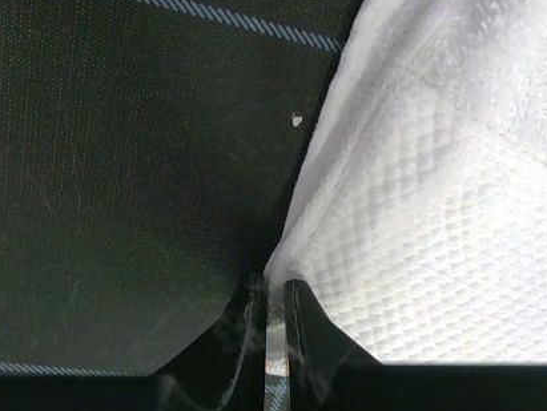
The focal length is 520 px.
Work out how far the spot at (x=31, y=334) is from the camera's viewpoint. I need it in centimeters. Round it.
That's 15 centimeters.
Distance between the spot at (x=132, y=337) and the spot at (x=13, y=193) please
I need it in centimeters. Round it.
Looks like 5 centimeters.
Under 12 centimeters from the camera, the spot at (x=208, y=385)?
yes
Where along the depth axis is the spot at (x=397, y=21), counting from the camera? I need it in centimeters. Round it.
It's 13 centimeters away.
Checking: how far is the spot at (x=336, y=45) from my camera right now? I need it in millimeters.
Somewhere near 129 millimeters.
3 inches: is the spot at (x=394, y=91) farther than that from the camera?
yes
